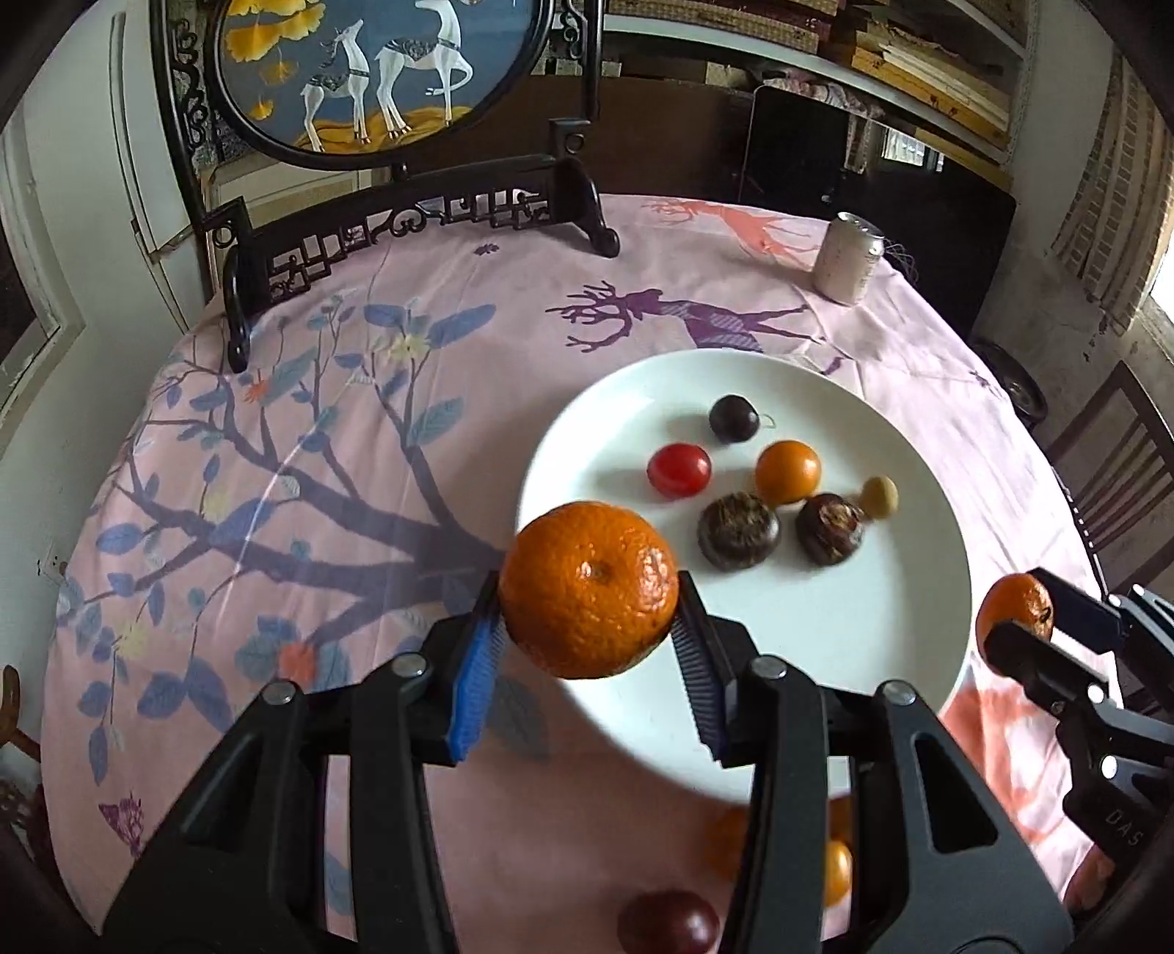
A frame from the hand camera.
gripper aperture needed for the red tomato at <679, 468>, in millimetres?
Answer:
34
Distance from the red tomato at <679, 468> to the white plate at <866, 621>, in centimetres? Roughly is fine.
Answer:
13
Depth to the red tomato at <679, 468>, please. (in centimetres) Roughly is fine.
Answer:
22
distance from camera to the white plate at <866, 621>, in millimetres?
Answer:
198
